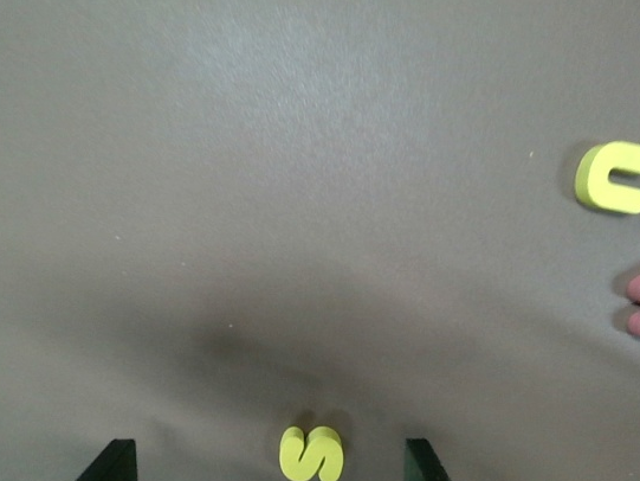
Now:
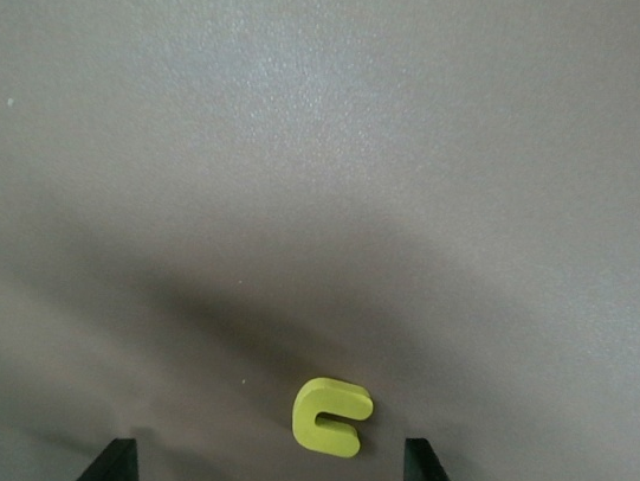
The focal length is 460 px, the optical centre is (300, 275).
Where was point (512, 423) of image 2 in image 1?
out of view
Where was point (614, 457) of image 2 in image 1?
out of view
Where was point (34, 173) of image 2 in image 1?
out of view
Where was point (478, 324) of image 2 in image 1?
out of view
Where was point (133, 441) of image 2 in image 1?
on the gripper
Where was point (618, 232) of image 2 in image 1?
out of view
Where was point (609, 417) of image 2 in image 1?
out of view
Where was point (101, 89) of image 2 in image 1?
out of view
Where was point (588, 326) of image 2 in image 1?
out of view
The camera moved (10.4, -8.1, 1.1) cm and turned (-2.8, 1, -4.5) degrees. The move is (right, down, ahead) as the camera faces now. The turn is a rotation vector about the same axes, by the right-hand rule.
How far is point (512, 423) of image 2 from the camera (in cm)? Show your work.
In image 1: out of view, so can't triangulate
Depth ≈ 16.2 cm
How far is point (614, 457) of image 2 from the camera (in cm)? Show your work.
In image 1: out of view, so can't triangulate
Depth ≈ 16.6 cm
